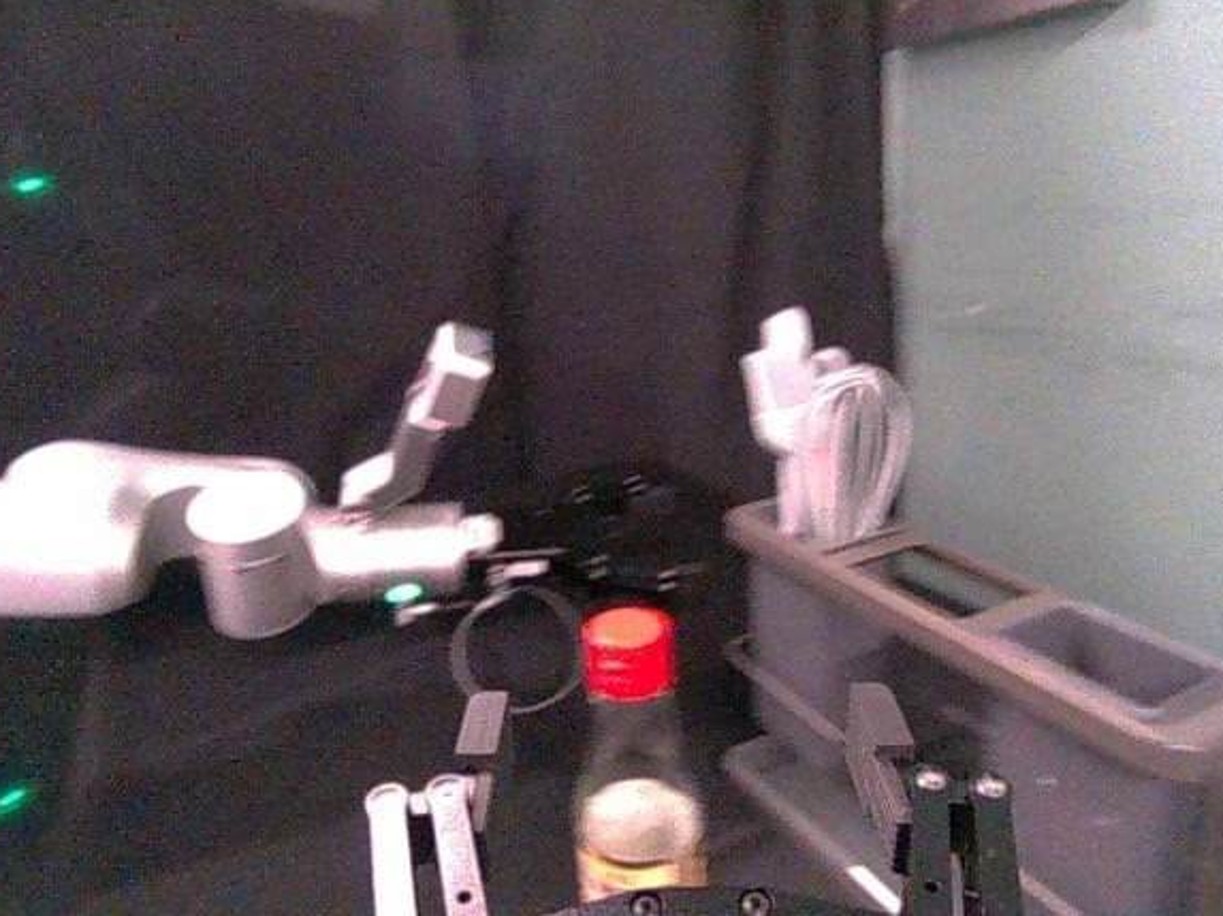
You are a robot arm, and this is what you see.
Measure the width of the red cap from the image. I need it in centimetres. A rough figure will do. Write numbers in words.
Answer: three centimetres
